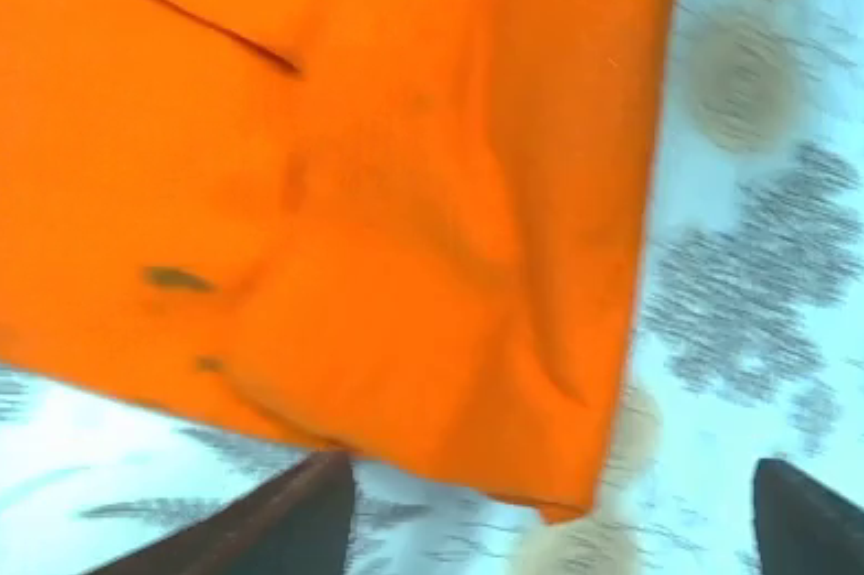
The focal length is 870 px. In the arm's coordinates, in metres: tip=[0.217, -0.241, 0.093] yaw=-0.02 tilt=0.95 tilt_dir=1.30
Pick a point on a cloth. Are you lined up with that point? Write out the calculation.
Cloth: pixel (230, 155)
Going straight down, the gripper lands at: (502, 462)
Offset right in the picture ≈ -0.055 m
Offset up in the picture ≈ 0.068 m
Picture right, in the arm's axes = (cos(yaw), sin(yaw)) = (cos(-0.02), sin(-0.02)) = (1.000, -0.020)
Picture up, in the arm's axes = (-sin(yaw), cos(yaw)) = (0.020, 1.000)
Move = offset right · picture right + offset up · picture up = -0.055 · (1.000, -0.020) + 0.068 · (0.020, 1.000) = (-0.054, 0.069) m
New position = tip + move = (0.217, -0.241) + (-0.054, 0.069) = (0.163, -0.172) m
Distance to move = √((-0.054)² + 0.069²) = 0.088 m
Lined up (within 0.02 m)? 0.088 ≥ 0.02, so no
